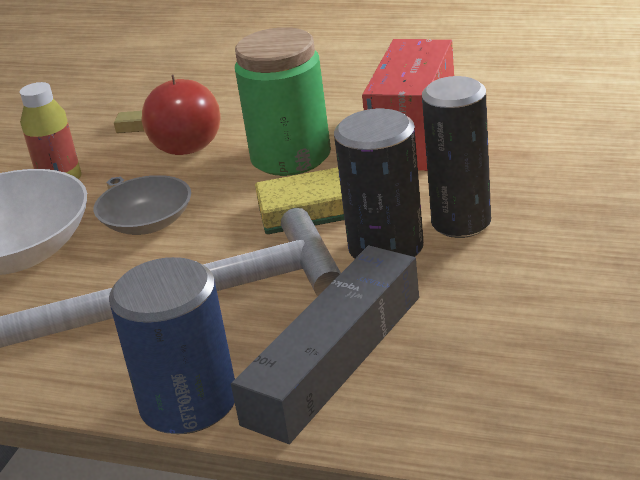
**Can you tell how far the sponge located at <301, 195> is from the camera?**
40.3in

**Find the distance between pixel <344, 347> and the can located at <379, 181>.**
6.0in

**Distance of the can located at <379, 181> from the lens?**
35.6in

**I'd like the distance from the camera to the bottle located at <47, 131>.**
43.7in

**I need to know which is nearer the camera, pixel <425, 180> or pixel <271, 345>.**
pixel <271, 345>

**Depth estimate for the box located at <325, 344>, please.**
31.9in

